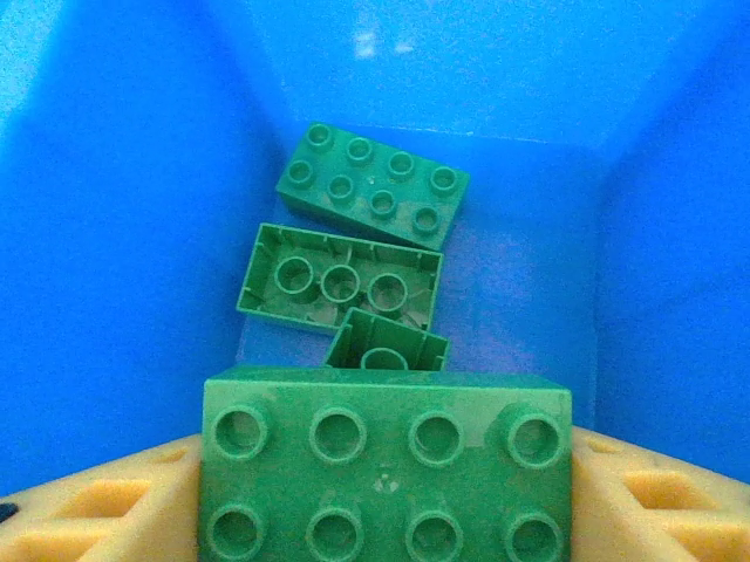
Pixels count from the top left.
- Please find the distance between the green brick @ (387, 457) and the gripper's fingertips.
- 18 millimeters
